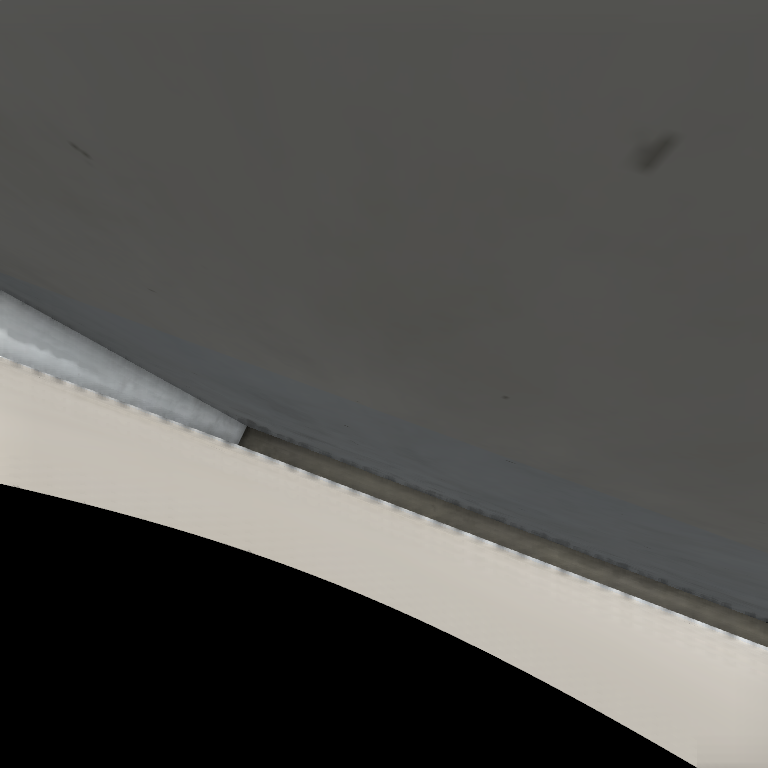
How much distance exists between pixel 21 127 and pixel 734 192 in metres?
0.272

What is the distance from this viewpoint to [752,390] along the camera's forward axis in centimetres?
16.2

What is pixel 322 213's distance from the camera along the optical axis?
154 millimetres

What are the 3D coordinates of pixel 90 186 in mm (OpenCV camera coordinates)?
(-155, -105, 201)

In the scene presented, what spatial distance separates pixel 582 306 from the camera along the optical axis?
0.151 meters

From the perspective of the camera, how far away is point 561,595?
6.5 centimetres

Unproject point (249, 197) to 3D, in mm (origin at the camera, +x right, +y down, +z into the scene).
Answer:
(-57, -79, 161)

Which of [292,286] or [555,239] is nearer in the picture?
[555,239]

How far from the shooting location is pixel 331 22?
0.089 meters

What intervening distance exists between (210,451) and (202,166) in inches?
4.78

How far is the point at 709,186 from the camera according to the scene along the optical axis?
0.304ft

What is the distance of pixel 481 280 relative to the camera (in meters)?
0.158

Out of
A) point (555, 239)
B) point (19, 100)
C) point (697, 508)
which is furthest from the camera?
point (697, 508)

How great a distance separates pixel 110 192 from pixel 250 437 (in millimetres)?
1805

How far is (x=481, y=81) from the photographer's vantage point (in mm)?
89

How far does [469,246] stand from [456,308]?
0.150 feet

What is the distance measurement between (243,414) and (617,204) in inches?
51.22

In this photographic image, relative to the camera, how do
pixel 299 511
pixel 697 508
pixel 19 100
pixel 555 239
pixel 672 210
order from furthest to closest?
pixel 697 508 → pixel 19 100 → pixel 555 239 → pixel 672 210 → pixel 299 511

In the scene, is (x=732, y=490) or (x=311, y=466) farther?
(x=311, y=466)

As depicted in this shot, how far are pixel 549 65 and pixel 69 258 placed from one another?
0.404m

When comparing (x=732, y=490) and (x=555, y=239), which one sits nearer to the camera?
(x=555, y=239)

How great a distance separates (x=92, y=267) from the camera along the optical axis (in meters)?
0.335

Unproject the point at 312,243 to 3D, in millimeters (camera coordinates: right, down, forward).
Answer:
(-33, -65, 177)
